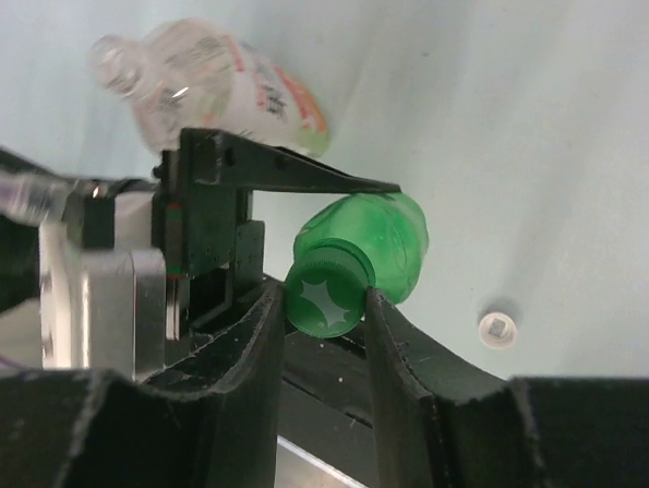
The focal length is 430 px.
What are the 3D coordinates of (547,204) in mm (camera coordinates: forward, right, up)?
(350, 184, 33)

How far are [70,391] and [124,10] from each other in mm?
574

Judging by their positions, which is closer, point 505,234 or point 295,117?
point 295,117

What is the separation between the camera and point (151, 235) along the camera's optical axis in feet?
0.577

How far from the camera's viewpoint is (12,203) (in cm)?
11.1

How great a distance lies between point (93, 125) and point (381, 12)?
0.362 m

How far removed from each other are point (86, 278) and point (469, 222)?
0.322 m

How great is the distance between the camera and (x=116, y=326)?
0.121 m

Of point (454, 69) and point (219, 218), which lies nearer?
point (219, 218)

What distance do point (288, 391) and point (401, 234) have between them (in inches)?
5.00

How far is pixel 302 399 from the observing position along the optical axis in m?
0.433

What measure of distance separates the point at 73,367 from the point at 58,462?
10.5cm

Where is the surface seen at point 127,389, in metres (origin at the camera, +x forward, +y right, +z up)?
(0.035, -0.016, -0.012)

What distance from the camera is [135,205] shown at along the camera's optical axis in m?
0.171

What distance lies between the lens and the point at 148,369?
0.423 ft

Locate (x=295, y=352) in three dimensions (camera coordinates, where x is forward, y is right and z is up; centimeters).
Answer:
(9.7, -0.7, -2.4)

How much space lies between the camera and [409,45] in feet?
1.251

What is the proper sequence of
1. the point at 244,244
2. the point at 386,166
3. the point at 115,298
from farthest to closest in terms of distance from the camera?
the point at 386,166 → the point at 244,244 → the point at 115,298

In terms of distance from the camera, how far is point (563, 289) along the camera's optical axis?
0.349 meters

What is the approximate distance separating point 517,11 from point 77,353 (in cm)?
39.4

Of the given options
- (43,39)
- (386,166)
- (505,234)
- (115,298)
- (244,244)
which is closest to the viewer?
(115,298)

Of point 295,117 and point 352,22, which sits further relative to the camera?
point 352,22

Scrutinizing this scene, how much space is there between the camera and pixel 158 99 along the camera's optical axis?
0.807 ft
